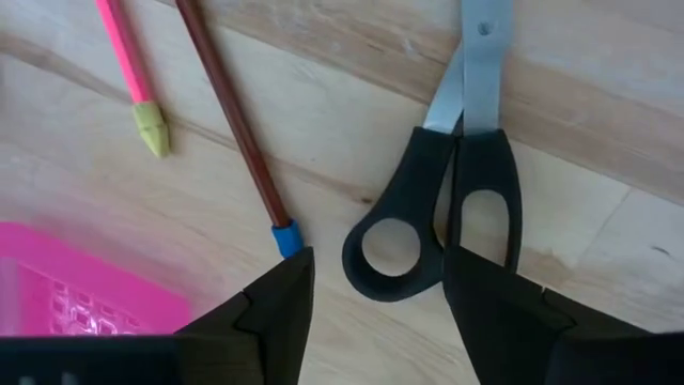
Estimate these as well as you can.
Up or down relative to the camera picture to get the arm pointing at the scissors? up
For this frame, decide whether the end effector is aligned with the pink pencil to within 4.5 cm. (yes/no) no
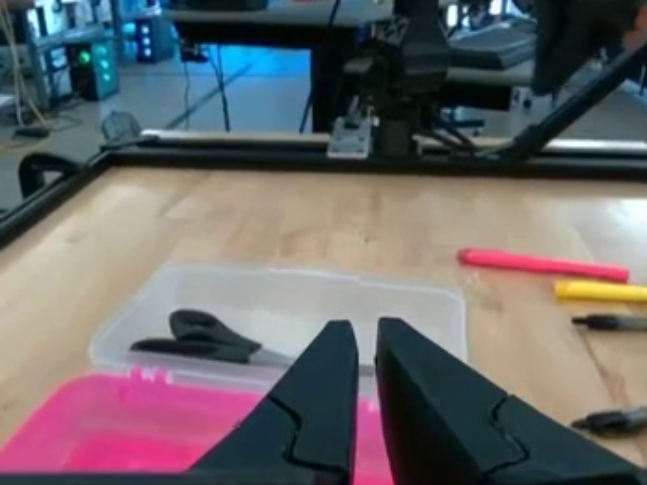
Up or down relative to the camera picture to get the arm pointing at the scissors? down
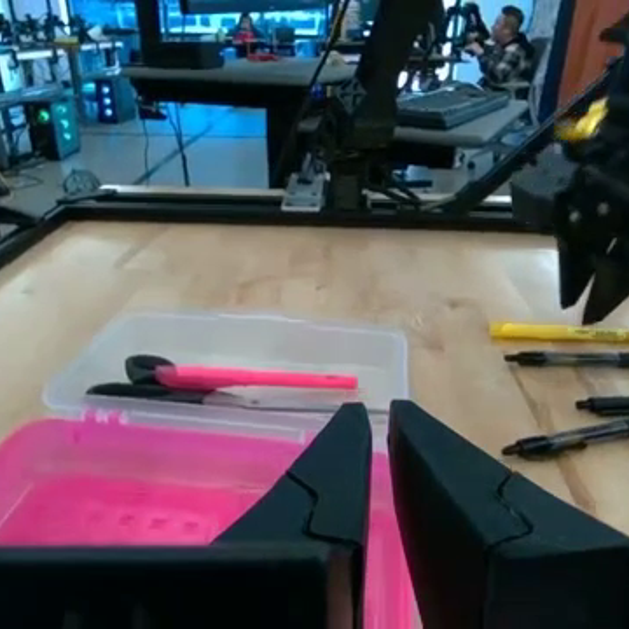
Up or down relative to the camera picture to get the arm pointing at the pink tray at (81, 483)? down
